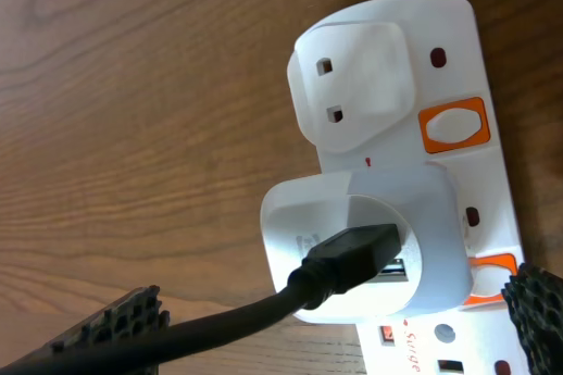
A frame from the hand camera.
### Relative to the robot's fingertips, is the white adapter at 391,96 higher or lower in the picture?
Higher.

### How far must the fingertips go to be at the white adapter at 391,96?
7.3 cm.

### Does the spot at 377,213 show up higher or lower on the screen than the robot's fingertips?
Higher.

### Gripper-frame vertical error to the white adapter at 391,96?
Up by 4.6 cm.

